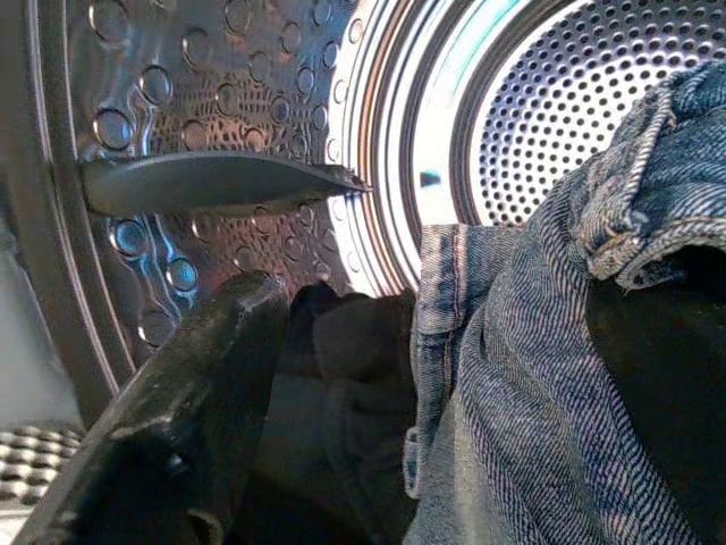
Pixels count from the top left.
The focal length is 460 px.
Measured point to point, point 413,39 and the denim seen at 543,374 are 17.9 in apart.
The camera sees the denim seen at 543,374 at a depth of 3.7 in.
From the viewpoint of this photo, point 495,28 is 18.5 in away.
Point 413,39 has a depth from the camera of 18.6 in.
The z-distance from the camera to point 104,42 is 9.6 in.
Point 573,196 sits 3.8 in from the camera.
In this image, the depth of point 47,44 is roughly 8.4 in.
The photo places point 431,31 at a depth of 18.5 in.
